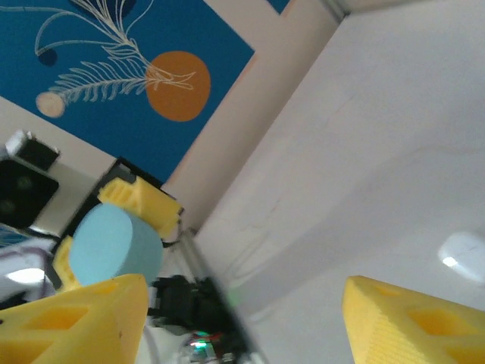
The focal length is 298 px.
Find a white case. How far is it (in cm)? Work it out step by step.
Location: (464, 250)
Opposite edges: (461, 232), (461, 276)
Size in the image = 276 - 232 = 44 px
Physical size ≈ 5.1 cm
Distance from the camera = focal length × physical size / size in the image = 298 × 5.1 / 44 = 34.5 cm
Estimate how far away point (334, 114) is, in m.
0.618
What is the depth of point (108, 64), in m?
0.635
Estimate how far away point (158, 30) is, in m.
0.651
